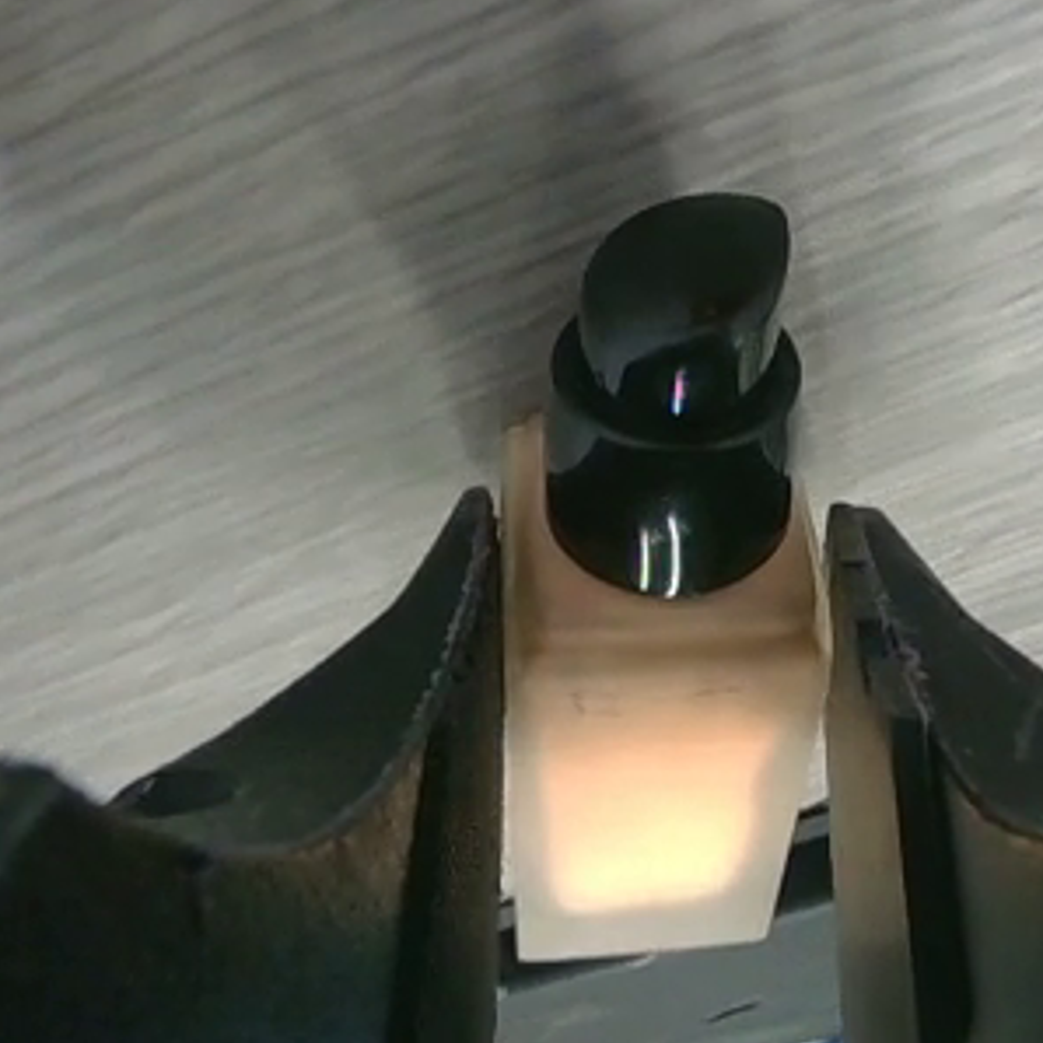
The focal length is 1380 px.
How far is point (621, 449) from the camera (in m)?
0.120
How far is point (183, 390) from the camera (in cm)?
14.2
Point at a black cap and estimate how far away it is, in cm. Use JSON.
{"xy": [673, 358], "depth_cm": 11.4}
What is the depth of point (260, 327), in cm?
13.7
